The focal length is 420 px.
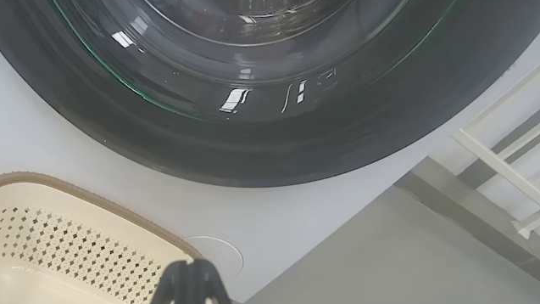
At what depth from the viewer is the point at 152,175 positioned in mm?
492

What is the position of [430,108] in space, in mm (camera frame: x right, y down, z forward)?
(140, -36, 403)

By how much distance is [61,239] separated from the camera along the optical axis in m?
0.488

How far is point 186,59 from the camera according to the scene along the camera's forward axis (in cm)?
42.6

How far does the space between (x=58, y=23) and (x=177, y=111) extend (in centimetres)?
12.9

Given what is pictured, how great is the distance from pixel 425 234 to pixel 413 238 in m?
0.109

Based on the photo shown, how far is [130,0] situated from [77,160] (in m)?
0.194

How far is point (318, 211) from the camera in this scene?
53.5 cm

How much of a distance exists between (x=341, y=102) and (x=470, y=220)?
1.441 m

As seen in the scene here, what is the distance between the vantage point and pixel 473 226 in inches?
65.17

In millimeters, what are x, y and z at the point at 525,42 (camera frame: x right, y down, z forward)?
(199, -84, 374)

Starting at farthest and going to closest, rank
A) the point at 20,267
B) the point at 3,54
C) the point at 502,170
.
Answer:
1. the point at 502,170
2. the point at 20,267
3. the point at 3,54

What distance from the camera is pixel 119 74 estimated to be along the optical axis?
0.388 meters

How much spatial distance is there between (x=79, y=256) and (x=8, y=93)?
0.216 meters

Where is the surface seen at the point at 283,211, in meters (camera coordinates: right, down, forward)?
(0.018, 0.076, 0.532)

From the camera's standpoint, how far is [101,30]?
0.379 metres

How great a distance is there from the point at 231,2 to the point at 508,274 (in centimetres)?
161.2

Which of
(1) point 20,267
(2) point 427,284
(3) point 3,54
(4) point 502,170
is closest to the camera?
(3) point 3,54

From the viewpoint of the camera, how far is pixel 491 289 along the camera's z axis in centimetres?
140.0

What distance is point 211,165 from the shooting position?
1.396 ft

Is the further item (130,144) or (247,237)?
(247,237)

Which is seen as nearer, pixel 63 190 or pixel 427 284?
pixel 63 190
